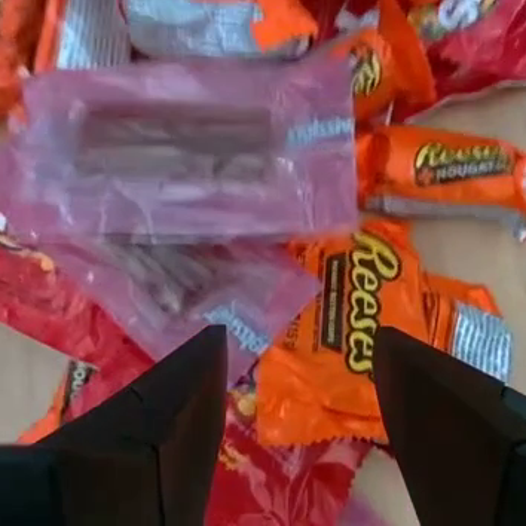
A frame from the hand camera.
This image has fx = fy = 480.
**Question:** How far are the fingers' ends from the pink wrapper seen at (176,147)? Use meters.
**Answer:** 0.081 m

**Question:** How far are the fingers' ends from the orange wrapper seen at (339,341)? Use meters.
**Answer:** 0.039 m

